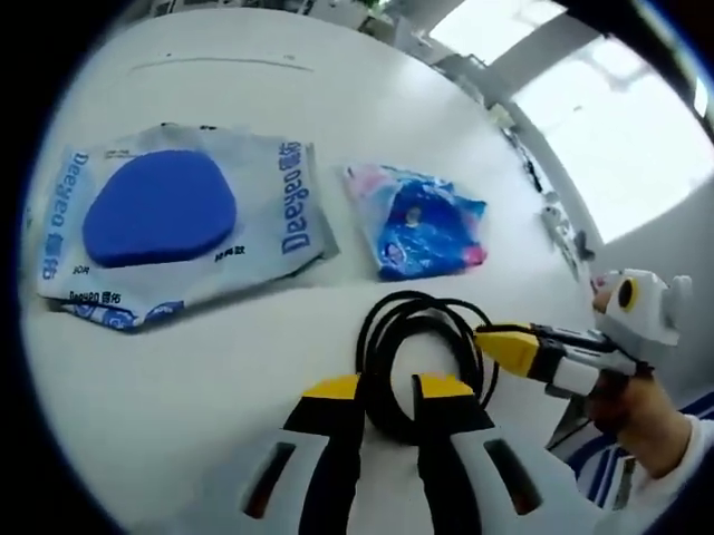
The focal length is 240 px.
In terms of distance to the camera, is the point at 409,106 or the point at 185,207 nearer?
the point at 185,207

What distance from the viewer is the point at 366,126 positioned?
225 millimetres

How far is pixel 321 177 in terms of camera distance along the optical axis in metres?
0.17

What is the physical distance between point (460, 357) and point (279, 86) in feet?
1.05

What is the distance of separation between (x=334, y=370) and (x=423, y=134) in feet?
1.04

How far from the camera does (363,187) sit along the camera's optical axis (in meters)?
0.16

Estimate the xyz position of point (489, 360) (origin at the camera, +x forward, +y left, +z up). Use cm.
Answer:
(19.2, -10.0, -7.8)

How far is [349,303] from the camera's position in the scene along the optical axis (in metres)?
0.14

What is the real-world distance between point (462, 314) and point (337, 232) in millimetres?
123

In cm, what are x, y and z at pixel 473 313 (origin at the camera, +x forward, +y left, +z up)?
(20.2, -8.5, -3.5)

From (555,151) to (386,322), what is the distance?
90.70 inches

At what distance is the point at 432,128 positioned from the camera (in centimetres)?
32.3

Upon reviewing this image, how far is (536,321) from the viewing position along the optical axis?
10.96 inches

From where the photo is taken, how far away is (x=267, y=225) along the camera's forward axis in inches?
4.66

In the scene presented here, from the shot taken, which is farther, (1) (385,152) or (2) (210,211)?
(1) (385,152)

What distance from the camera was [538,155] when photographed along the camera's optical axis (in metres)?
1.56

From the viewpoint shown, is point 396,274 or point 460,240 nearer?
point 396,274
